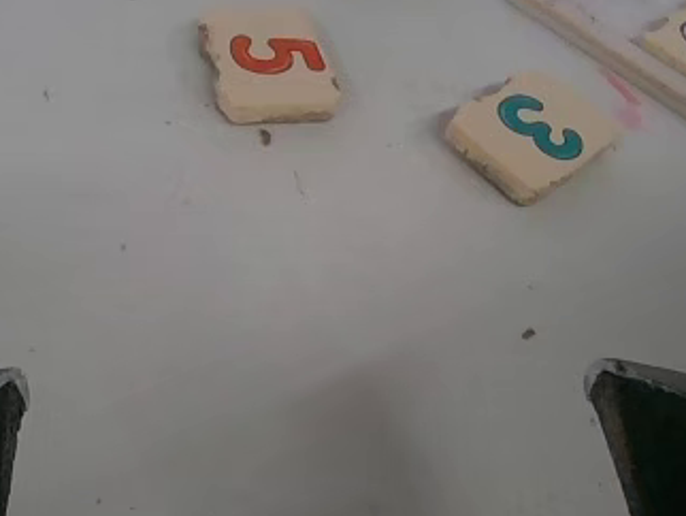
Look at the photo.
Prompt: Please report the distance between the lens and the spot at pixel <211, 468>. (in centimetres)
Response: 13.1

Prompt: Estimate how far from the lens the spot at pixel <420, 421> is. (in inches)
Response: 5.8

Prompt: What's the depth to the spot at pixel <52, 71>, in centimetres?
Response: 17.9

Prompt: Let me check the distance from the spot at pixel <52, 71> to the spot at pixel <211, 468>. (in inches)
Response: 3.9

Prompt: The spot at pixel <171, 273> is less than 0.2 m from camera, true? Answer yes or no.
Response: Yes.

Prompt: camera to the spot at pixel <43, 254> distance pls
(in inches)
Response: 5.8

